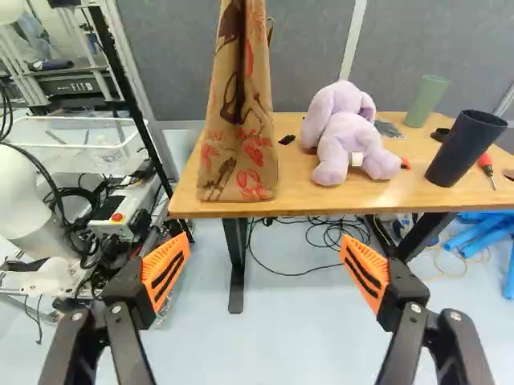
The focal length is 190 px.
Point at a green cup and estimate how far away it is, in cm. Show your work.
Position in the image: (432, 87)
Edge pixels: (415, 97), (435, 105)
Size in pixels = sqrt((435 - 415)**2 + (105 - 97)**2) = 22 px
Actual size ~ 7.5 cm
Distance = focal length * actual size / size in pixels = 190 * 7.5 / 22 = 64.8 cm
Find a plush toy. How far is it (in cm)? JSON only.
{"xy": [338, 126], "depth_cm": 47.5}
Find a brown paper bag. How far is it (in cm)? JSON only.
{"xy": [238, 172], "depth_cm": 39.2}
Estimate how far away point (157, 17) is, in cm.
71.0
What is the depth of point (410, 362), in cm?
8.3
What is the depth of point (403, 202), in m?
0.440
